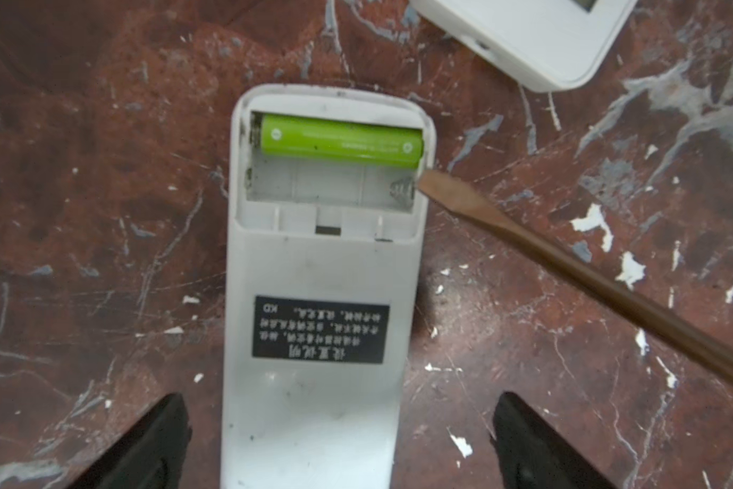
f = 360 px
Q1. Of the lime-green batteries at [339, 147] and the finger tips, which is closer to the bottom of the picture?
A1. the finger tips

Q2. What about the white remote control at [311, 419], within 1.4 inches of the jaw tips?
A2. yes

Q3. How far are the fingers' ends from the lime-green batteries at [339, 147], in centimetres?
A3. 6.6 centimetres

